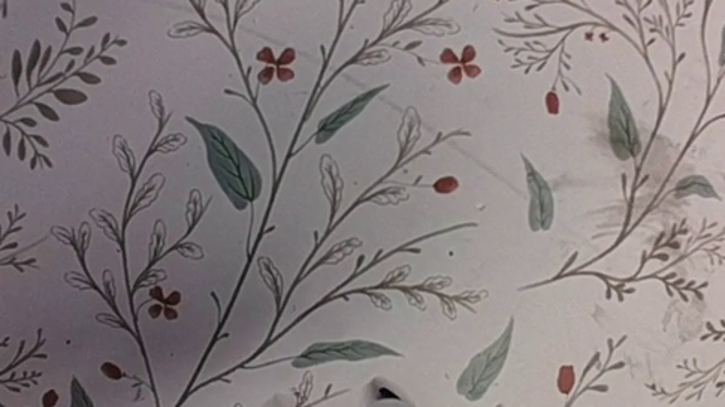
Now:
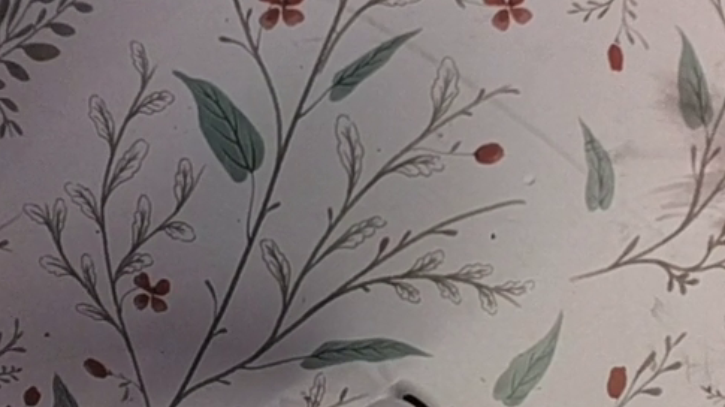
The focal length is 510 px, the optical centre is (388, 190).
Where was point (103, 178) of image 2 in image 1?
[125, 205]
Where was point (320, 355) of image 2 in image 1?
[308, 355]
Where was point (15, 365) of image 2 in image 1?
[36, 370]
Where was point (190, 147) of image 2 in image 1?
[200, 180]
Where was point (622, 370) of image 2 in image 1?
[570, 368]
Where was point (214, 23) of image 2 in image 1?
[220, 77]
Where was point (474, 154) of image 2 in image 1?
[434, 186]
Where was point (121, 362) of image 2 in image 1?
[135, 365]
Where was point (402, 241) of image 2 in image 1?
[375, 258]
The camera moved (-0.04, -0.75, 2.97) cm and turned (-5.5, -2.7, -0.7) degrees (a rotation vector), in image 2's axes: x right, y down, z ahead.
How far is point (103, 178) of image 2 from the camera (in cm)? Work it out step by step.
Match in image 1: (125, 205)
Lens distortion: too large to triangulate
Depth ≈ 12.8 cm
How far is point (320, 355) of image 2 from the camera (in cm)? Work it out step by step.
Match in image 1: (308, 355)
Lens distortion: too large to triangulate
Depth ≈ 13.5 cm
